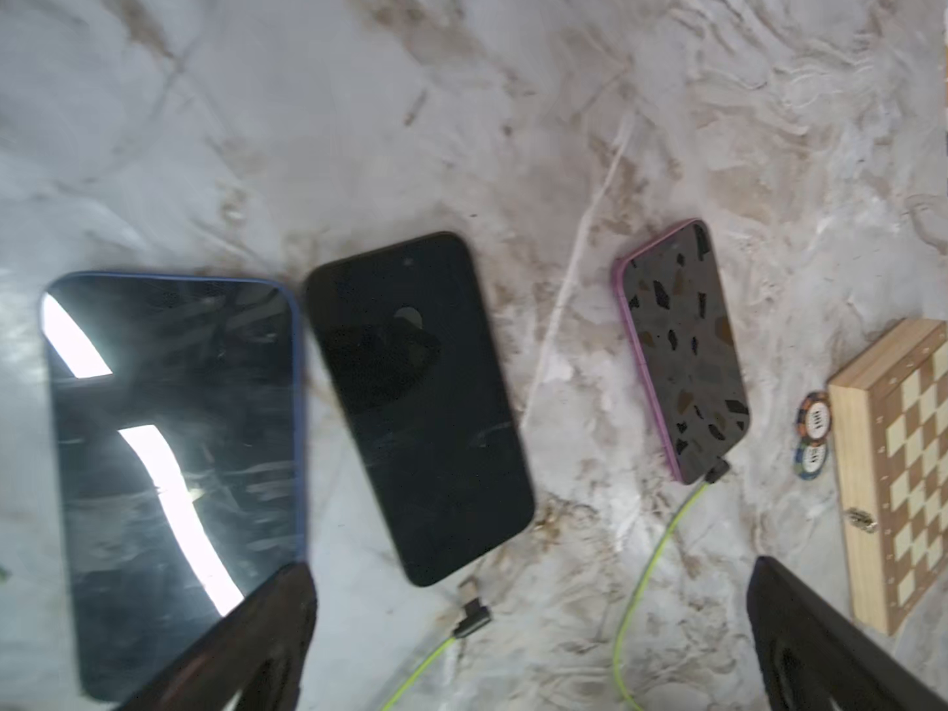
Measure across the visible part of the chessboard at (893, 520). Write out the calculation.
True size ≈ 25.1 cm
Opposite edges: (888, 333), (897, 628)
Size in the image = sqrt((897 - 888)^2 + (628 - 333)^2) = 295 px
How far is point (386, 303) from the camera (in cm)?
18.1
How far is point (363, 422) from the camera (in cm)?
18.4
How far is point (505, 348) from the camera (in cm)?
21.6
